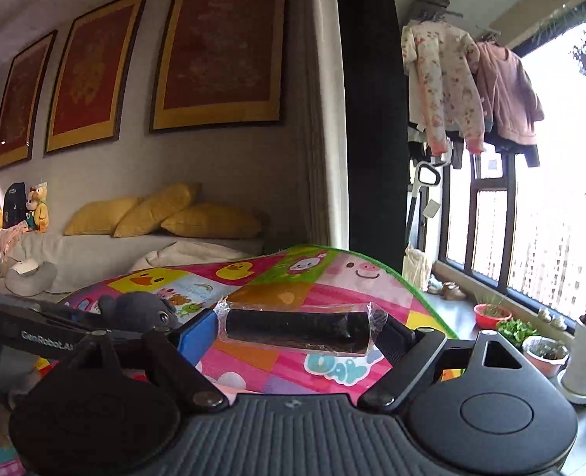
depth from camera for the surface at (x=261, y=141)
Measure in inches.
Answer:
50.2
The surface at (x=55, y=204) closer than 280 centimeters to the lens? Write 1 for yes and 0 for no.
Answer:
1
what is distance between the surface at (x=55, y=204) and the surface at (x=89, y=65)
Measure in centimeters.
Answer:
91.0
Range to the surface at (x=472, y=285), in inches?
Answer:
95.2
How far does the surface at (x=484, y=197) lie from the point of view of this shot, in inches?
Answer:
96.2
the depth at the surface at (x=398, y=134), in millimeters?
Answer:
960
